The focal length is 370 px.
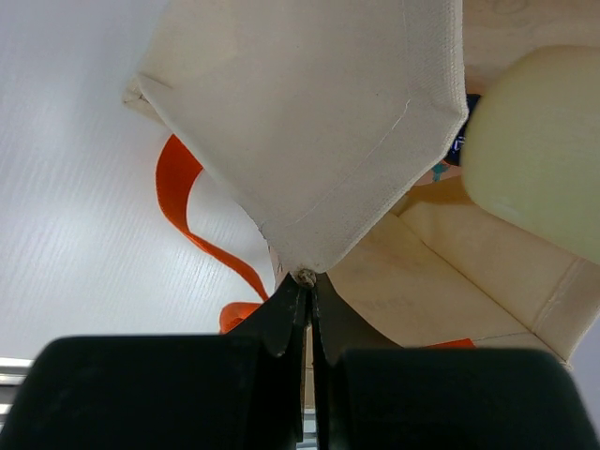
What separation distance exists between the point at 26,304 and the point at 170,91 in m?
0.205

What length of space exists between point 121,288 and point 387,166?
0.930 ft

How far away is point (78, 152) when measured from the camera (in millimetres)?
275

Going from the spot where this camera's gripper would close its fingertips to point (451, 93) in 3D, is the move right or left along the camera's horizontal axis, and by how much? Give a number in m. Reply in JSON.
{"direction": "right", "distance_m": 0.046}

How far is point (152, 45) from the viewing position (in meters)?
0.272

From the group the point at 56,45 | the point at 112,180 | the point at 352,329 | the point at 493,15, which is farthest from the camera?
the point at 112,180

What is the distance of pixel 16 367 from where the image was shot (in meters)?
0.298

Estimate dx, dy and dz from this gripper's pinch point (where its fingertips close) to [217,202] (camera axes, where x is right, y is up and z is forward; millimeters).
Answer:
(-82, 40, 191)

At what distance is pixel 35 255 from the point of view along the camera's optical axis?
0.282m

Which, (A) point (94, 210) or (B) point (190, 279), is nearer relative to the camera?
(A) point (94, 210)

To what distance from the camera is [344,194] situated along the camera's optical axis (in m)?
0.131

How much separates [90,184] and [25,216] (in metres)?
0.050

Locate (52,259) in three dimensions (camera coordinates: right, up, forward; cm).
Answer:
(-20.1, -2.7, 28.9)

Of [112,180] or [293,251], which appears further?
[112,180]

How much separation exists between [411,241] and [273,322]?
32.5 cm

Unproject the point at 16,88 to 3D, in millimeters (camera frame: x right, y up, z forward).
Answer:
(-197, 93, 247)

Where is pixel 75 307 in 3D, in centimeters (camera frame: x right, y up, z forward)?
(-19.5, -7.0, 30.8)

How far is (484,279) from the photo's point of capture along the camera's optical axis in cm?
30.8

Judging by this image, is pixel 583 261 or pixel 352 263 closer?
pixel 583 261

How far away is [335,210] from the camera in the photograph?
12.9 cm

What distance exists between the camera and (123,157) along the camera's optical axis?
0.291 metres

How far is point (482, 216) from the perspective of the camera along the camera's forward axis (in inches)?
13.09

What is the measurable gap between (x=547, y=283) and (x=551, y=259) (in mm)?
19

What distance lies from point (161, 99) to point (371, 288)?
0.210 meters

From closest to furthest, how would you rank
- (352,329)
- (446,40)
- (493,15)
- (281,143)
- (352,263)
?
(352,329) → (446,40) → (281,143) → (493,15) → (352,263)

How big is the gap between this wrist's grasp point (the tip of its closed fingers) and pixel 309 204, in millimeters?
31

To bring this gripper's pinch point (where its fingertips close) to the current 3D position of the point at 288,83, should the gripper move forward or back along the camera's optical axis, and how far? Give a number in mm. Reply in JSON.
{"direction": "forward", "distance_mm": 26}
